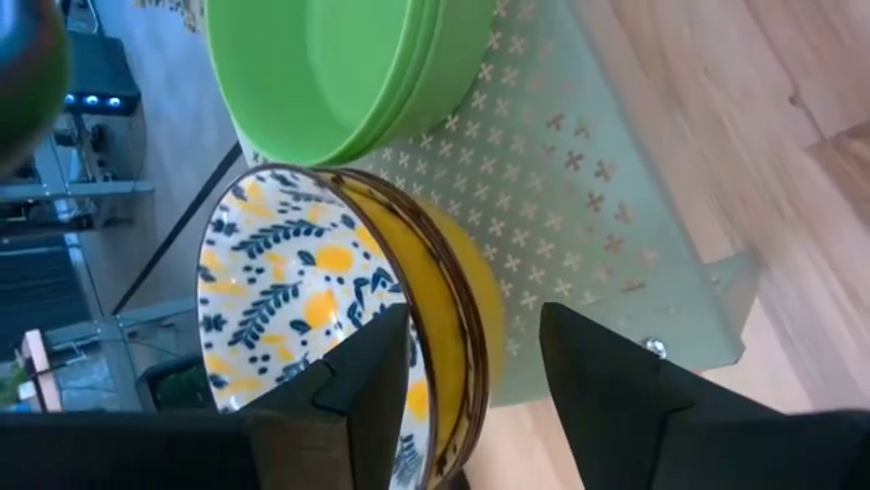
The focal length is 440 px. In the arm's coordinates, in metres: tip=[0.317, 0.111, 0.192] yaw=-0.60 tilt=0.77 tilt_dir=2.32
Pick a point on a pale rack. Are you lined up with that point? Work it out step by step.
Pale rack: pixel (571, 204)
Spot straight below the gripper: (595, 275)
Gap right in the picture ~ -0.010 m
Gap up in the picture ~ 0.025 m
Picture right, in the arm's axes = (cos(yaw), sin(yaw)) = (cos(-0.60), sin(-0.60)) = (0.825, -0.565)
Picture up, in the arm's axes = (-sin(yaw), cos(yaw)) = (0.565, 0.825)
Move = gap right * picture right + gap up * picture up = -0.010 * (0.825, -0.565) + 0.025 * (0.565, 0.825) = (0.006, 0.026) m
New position = tip + move = (0.317, 0.111) + (0.006, 0.026) = (0.323, 0.137) m
Length of the move = sqrt(0.006**2 + 0.026**2) = 0.027 m
Lined up (within 0.02 m)? 0.027 >= 0.02, so no
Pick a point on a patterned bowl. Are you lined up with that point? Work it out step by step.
Patterned bowl: pixel (292, 320)
Spot straight below the gripper: (595, 275)
Gap right in the picture ~ -0.103 m
Gap up in the picture ~ -0.025 m
Picture right, in the arm's axes = (cos(yaw), sin(yaw)) = (cos(-0.60), sin(-0.60)) = (0.825, -0.565)
Picture up, in the arm's axes = (-sin(yaw), cos(yaw)) = (0.565, 0.825)
Move = gap right * picture right + gap up * picture up = -0.103 * (0.825, -0.565) + (-0.025) * (0.565, 0.825) = (-0.099, 0.038) m
New position = tip + move = (0.317, 0.111) + (-0.099, 0.038) = (0.218, 0.149) m
Length of the move = sqrt((-0.099)**2 + 0.038**2) = 0.106 m
Lined up (within 0.02 m)? 0.106 >= 0.02, so no
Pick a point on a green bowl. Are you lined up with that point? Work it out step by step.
Green bowl: pixel (347, 68)
Spot straight below the gripper: (595, 275)
Gap right in the picture ~ -0.110 m
Gap up in the picture ~ 0.082 m
Picture right, in the arm's axes = (cos(yaw), sin(yaw)) = (cos(-0.60), sin(-0.60)) = (0.825, -0.565)
Picture up, in the arm's axes = (-sin(yaw), cos(yaw)) = (0.565, 0.825)
Move = gap right * picture right + gap up * picture up = -0.110 * (0.825, -0.565) + 0.082 * (0.565, 0.825) = (-0.044, 0.130) m
New position = tip + move = (0.317, 0.111) + (-0.044, 0.130) = (0.273, 0.241) m
Length of the move = sqrt((-0.044)**2 + 0.130**2) = 0.137 m
Lined up (within 0.02 m)? 0.137 >= 0.02, so no
